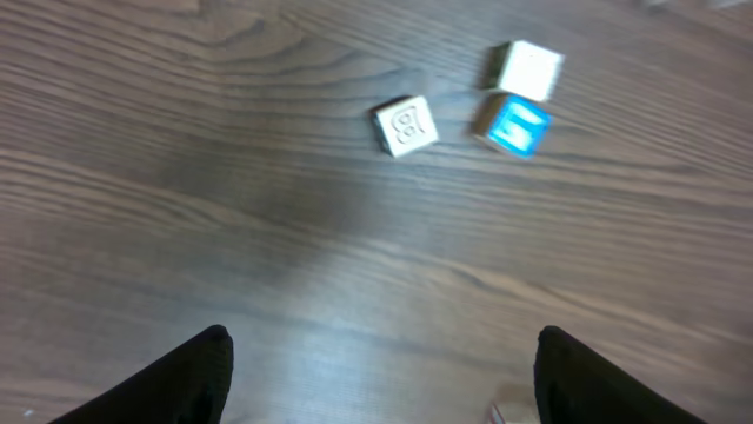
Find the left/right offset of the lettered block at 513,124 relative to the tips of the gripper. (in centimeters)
right: 8.4 cm
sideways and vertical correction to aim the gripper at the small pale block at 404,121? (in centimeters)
right: 1.6 cm, up: 2.0 cm
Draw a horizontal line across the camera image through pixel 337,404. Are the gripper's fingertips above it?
yes
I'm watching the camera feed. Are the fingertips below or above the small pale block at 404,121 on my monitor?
below
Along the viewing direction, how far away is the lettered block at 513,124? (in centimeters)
~23.6 cm
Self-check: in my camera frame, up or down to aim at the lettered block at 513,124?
up
